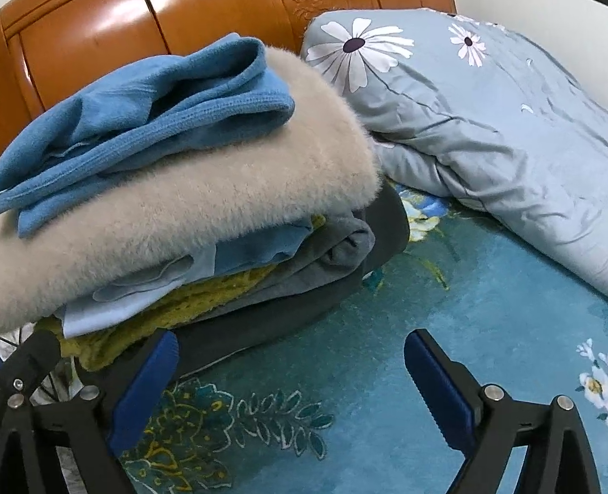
Find the distance between pixel (146,294) and the camera. I need it in centimetres. Roughly is fine.
18
please estimate depth for pixel (477,76)
I need it in centimetres. Roughly is fine.
48
Give me the direct distance from pixel (174,310) to pixel (465,75). I need it in centimetres. Roughly is fine.
65
